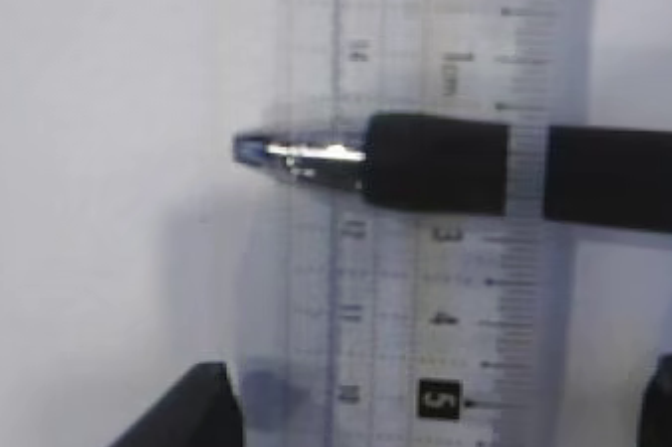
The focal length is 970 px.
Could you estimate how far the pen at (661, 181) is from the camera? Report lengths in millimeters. 108 mm.
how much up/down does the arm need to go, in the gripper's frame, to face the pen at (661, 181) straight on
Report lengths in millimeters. 29 mm up.
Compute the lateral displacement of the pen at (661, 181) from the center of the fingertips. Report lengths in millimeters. 25 mm to the right.
